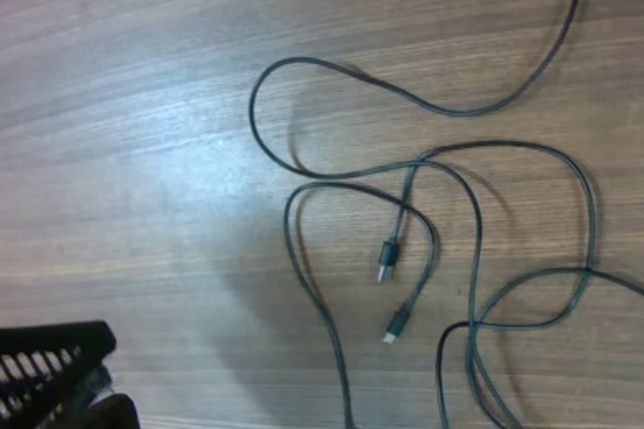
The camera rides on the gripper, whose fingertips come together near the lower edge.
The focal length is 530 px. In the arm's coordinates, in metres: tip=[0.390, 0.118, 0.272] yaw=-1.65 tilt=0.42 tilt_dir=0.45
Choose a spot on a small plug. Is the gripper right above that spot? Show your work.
Small plug: at (390, 253)
Where the gripper would land: (491, 251)
Error right in the picture: about -0.071 m
Error up in the picture: about -0.004 m
Picture right, in the arm's axes = (cos(yaw), sin(yaw)) = (cos(-1.65), sin(-1.65)) = (-0.079, -0.997)
Picture up, in the arm's axes = (-sin(yaw), cos(yaw)) = (0.997, -0.079)
Move = error right * picture right + error up * picture up = -0.071 * (-0.079, -0.997) + (-0.004) * (0.997, -0.079) = (0.002, 0.071) m
Goal = tip + move = (0.390, 0.118) + (0.002, 0.071) = (0.392, 0.189) m
Length of the move = sqrt(0.002^2 + 0.071^2) = 0.071 m
Lined up (within 0.02 m)? 0.071 >= 0.02, so no
